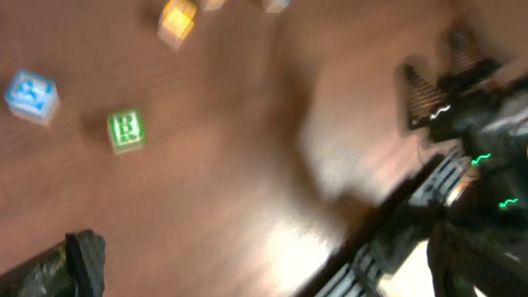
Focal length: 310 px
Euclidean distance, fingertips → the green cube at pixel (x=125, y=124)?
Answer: Around 0.270m.
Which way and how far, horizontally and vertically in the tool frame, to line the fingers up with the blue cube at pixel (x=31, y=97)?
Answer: 0.217m to the left and 0.025m down.
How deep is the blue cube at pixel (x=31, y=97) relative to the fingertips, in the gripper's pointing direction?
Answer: Around 0.212m.
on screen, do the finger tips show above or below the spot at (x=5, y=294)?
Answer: Above.
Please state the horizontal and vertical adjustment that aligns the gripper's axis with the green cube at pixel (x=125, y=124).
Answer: 0.137m to the left and 0.059m down.
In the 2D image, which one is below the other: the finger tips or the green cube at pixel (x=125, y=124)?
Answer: The finger tips.
